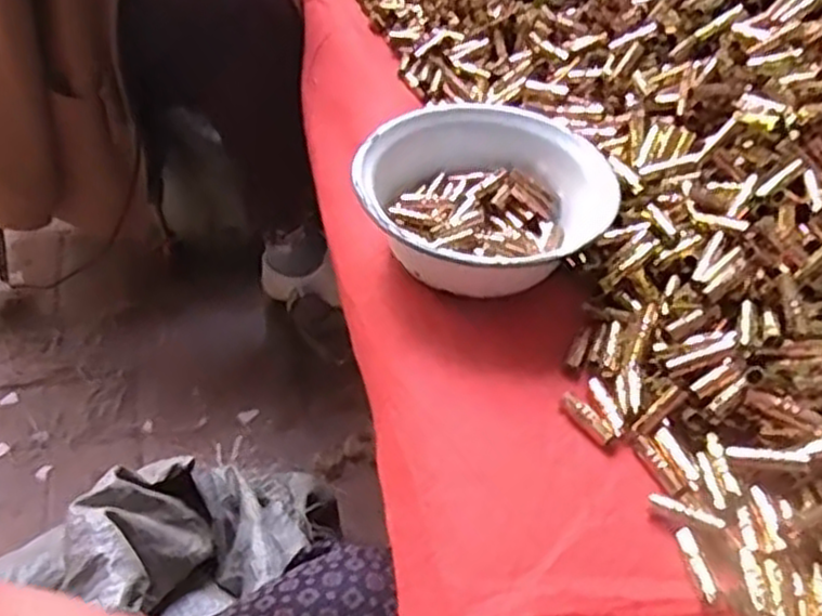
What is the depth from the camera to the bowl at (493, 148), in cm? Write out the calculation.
Edge pixels: (353, 190), (621, 190)
Physical size across the line of sight ≈ 19.5 cm
Apparent size = 621 - 353 = 268 px
Focal length ≈ 800 px
Depth = focal length × physical size / apparent size = 800 × 19.5 / 268 = 58.2 cm
